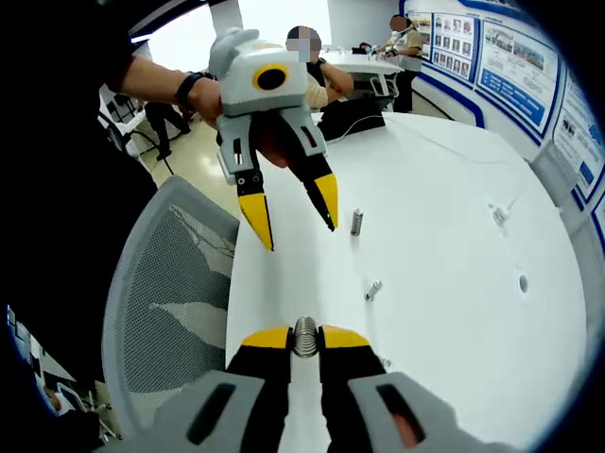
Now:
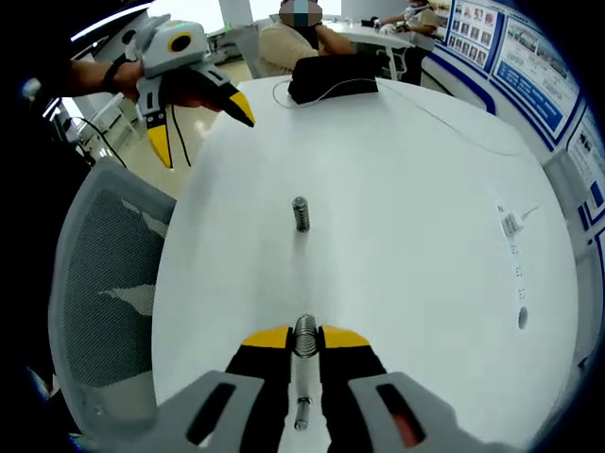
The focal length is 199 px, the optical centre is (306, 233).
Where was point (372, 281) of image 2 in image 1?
[408, 265]
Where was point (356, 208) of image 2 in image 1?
[388, 217]
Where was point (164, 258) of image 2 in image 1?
[236, 266]
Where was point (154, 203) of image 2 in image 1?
[218, 221]
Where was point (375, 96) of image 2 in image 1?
[384, 130]
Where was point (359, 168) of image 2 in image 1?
[384, 190]
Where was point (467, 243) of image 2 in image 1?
[468, 234]
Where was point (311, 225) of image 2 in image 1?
[359, 231]
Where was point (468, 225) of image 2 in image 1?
[467, 221]
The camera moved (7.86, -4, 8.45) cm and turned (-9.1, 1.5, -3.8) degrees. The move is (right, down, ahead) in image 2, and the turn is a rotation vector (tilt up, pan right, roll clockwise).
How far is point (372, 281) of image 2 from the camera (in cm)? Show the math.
Match in image 1: (408, 265)
Lens distortion: too large to triangulate
Depth by eye: about 21.6 cm
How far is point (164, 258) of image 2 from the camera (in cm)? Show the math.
Match in image 1: (236, 266)
Lens distortion: too large to triangulate
Depth by eye: about 23.9 cm
